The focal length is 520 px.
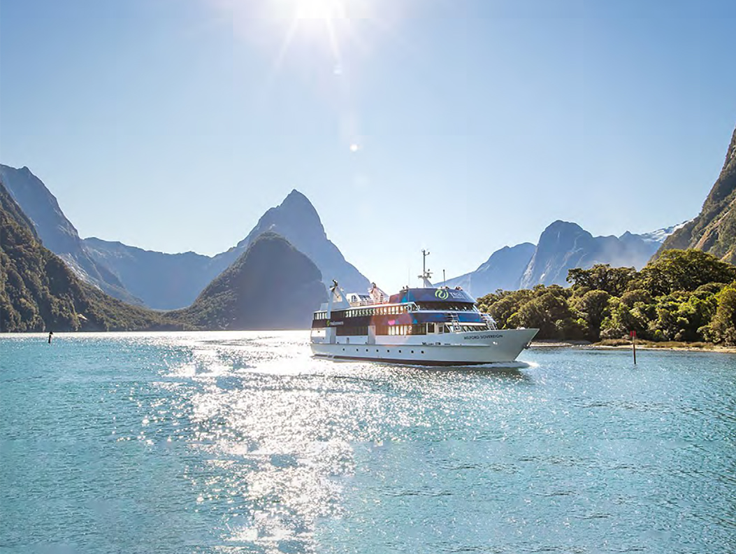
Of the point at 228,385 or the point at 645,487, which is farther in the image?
the point at 228,385

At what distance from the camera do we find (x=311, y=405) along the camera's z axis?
45.7 metres

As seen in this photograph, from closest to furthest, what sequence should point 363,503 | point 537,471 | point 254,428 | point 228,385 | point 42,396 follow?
point 363,503 → point 537,471 → point 254,428 → point 42,396 → point 228,385

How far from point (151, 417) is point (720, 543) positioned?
37.7 meters

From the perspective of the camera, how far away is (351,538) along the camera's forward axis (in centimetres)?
1802

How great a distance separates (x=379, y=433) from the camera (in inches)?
1350

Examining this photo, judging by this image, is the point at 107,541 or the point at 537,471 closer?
the point at 107,541

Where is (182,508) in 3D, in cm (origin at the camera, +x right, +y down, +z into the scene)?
(-754, 937, 2094)

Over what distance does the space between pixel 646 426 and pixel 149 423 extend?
118 feet

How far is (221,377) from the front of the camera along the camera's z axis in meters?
71.4

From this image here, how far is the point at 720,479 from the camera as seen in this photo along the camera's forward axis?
957 inches

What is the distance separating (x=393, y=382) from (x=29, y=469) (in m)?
40.4

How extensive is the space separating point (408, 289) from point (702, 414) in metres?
42.6

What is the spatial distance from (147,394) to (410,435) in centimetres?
3329

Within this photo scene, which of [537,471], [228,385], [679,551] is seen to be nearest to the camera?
[679,551]

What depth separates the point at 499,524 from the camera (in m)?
19.2

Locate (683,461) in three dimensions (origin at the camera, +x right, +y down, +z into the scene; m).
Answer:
(16.79, 9.81, 27.50)

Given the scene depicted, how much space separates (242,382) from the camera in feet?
212

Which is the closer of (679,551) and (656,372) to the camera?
(679,551)

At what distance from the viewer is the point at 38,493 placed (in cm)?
2277

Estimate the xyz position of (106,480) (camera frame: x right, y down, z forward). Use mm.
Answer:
(-12389, 9656, 24469)

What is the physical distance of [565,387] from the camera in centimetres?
5550

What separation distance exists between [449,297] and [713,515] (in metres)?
55.3
